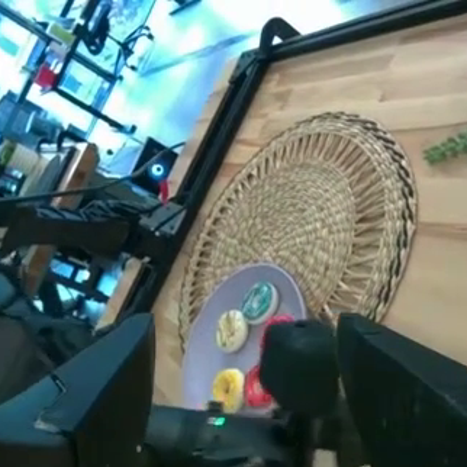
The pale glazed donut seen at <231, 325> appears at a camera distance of 54.7cm.
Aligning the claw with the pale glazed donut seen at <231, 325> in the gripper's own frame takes 1.2cm to the right and 20.9cm down.
